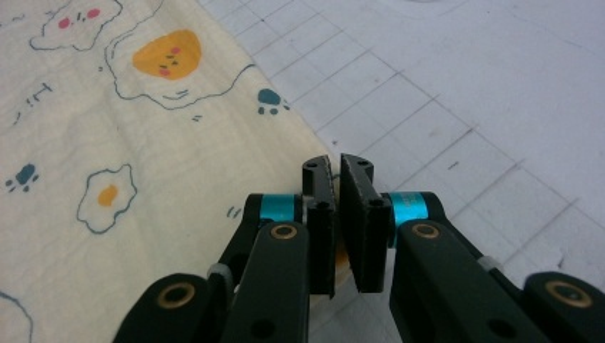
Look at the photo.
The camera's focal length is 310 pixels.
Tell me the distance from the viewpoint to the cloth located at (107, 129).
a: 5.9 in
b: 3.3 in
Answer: a: 5.9 in
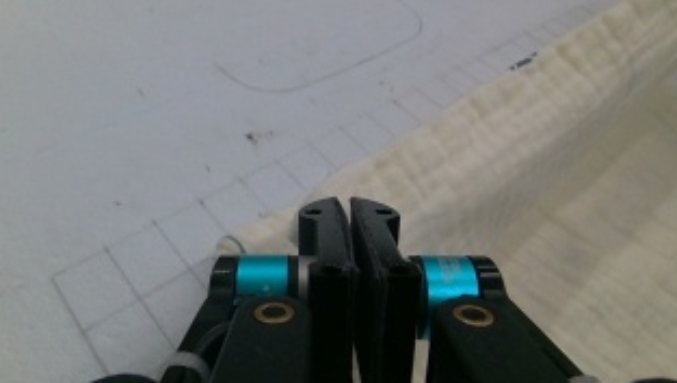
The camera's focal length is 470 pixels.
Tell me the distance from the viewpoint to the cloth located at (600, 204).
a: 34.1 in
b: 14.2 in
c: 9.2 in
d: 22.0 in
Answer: c: 9.2 in
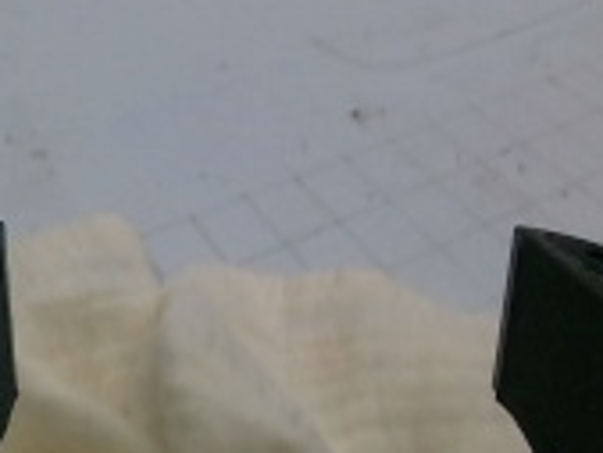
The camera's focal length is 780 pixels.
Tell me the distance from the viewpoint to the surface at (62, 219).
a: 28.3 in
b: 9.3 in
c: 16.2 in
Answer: b: 9.3 in
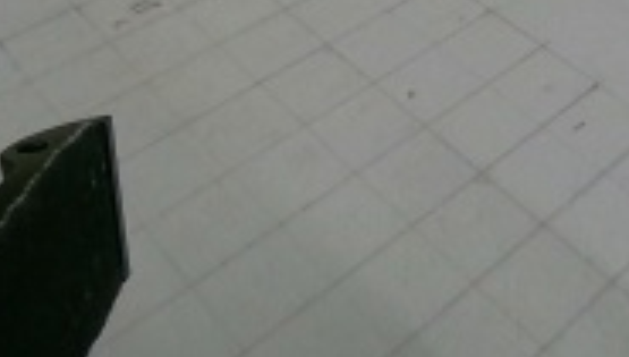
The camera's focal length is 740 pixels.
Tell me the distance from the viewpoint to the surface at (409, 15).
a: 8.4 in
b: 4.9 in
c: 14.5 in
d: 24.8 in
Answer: a: 8.4 in
